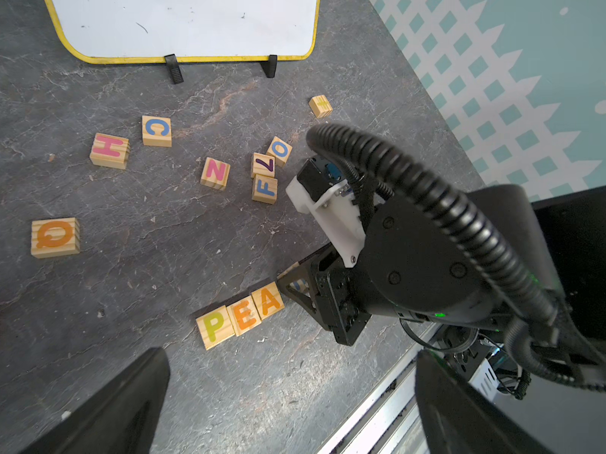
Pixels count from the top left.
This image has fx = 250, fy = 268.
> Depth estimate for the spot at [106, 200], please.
25.2 cm.
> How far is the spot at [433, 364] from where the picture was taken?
8.7 cm.
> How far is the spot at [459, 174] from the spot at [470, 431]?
60.0 cm.
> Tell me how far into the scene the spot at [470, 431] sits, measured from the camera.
6.9 cm.
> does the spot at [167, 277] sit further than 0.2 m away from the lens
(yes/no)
Yes.
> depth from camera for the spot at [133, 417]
7.8 cm.
